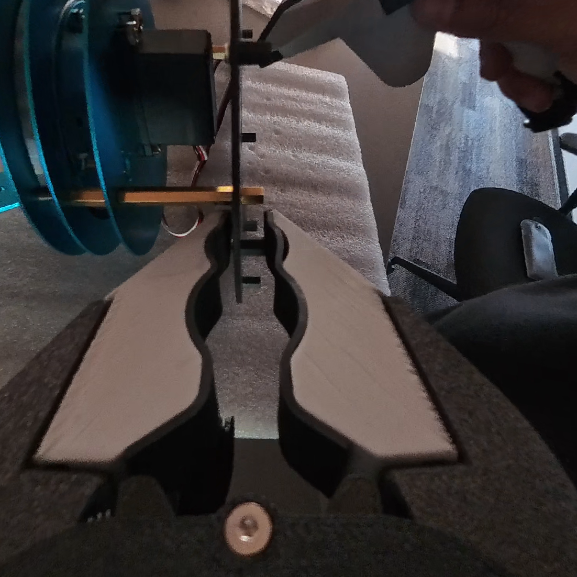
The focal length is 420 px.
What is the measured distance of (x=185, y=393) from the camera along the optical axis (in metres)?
0.073

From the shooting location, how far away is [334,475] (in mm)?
74

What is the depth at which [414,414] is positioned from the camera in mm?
74

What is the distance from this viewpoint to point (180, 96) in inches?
5.89

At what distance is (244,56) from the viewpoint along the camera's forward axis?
0.324 feet

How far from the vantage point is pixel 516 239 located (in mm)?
1310

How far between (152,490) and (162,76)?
0.445 feet

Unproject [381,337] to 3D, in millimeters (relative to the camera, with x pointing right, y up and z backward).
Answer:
(18, -10, -88)

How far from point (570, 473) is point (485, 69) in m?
0.189

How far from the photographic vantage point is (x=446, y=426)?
7.2 cm

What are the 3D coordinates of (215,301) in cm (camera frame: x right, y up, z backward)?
(-1.9, -0.3, -10.7)

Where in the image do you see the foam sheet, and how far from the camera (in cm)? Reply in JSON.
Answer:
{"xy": [307, 133], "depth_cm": 29.3}

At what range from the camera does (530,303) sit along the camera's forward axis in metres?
0.256
